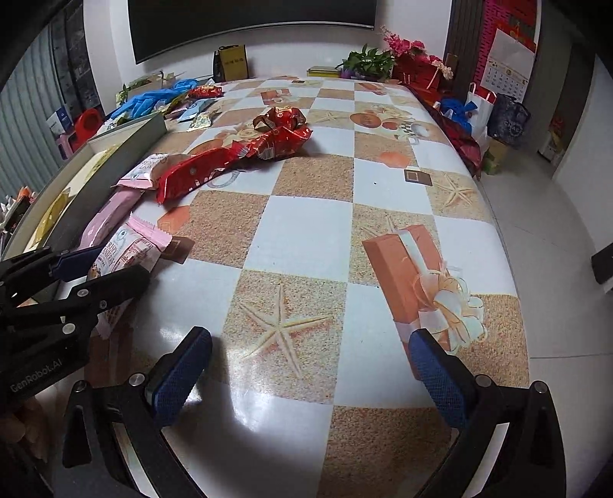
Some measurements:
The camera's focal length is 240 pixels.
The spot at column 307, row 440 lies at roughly 83 mm from the camera.
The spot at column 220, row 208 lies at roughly 162 mm from the camera.
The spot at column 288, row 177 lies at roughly 181 mm from the camera.
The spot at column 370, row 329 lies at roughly 113 mm from the camera.
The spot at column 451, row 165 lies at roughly 196 mm from the camera.
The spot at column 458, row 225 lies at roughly 150 mm from the camera.
